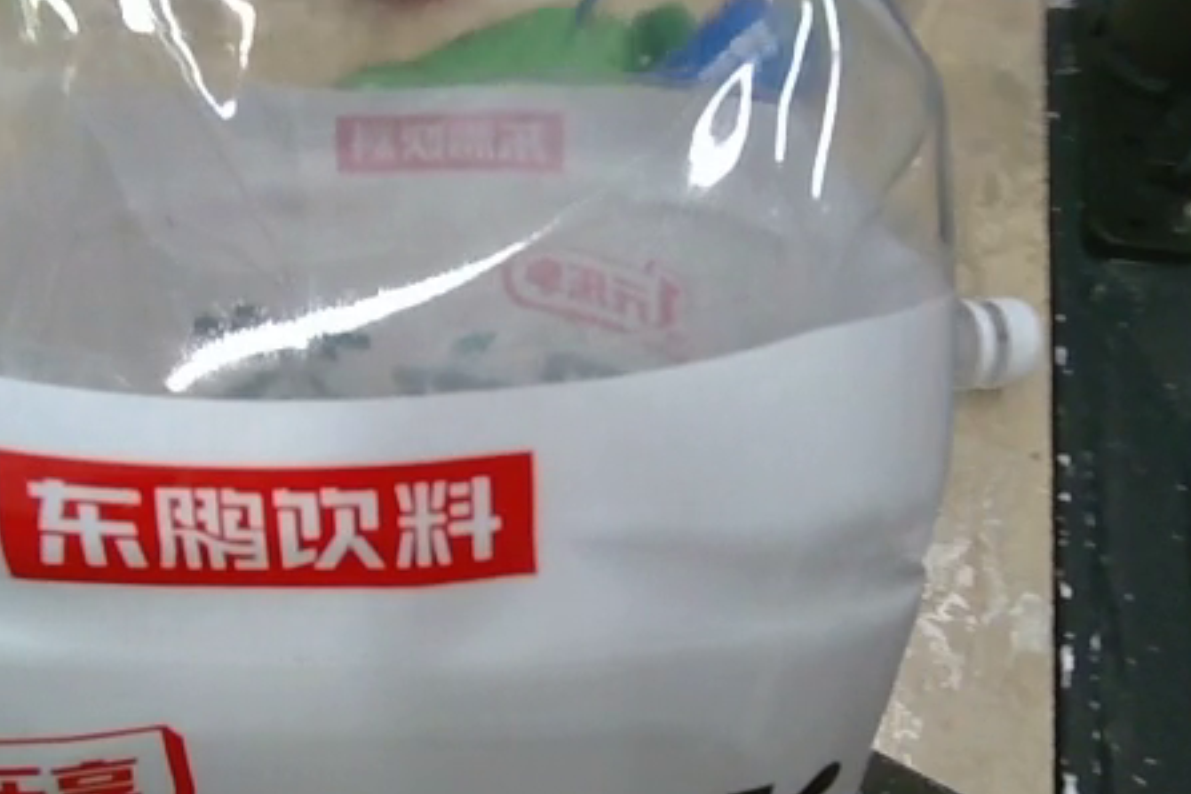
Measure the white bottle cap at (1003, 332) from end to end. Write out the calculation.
Physical size ≈ 2.9 cm
Opposite edges: (1003, 299), (1003, 387)
Size in pixels = 387 − 299 = 88 px
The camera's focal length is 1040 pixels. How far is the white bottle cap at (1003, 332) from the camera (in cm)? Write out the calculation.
Distance from the camera = focal length × physical size ÷ size in pixels = 1040 × 2.9 ÷ 88 = 34.3 cm
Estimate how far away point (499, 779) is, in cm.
5.8
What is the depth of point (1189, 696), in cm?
31.2
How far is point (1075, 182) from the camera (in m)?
0.397
